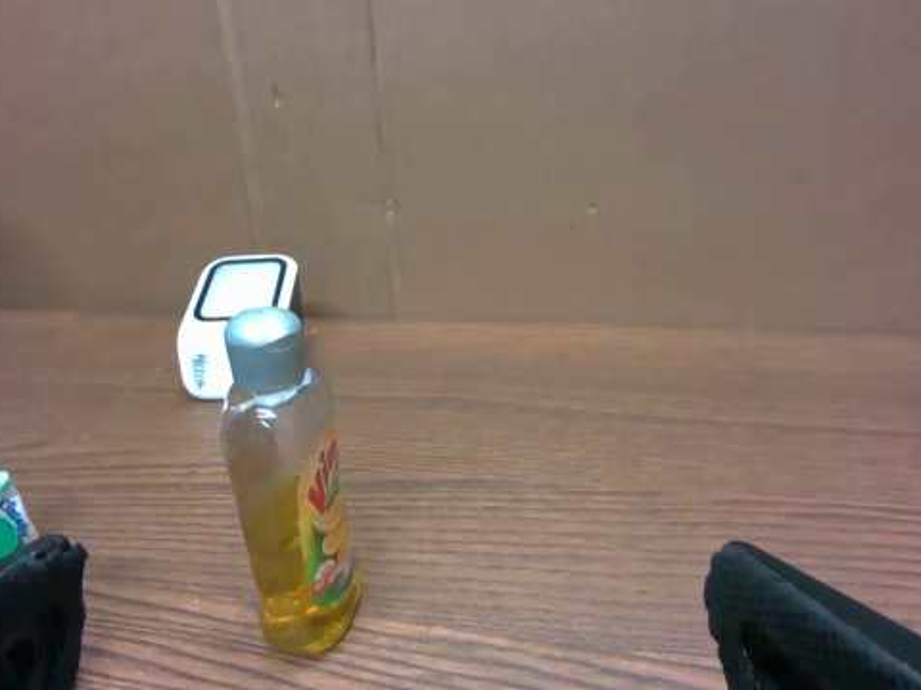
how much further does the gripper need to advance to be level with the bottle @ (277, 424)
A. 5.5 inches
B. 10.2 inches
A.
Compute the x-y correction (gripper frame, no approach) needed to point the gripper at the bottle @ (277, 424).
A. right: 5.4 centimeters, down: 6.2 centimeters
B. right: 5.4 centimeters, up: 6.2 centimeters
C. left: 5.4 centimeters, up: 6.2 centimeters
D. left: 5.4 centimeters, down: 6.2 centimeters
D.
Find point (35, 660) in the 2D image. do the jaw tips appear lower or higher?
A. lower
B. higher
B.
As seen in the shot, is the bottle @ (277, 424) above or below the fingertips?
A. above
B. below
A.
